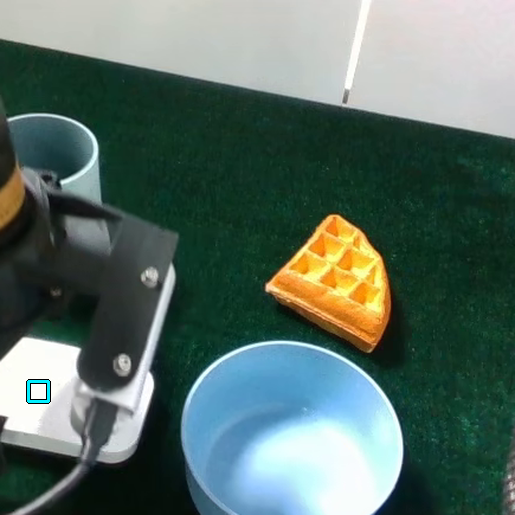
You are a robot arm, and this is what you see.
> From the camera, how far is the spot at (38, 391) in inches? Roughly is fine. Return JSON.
{"estimate_in": 16}
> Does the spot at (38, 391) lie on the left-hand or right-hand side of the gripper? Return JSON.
{"estimate": "left"}
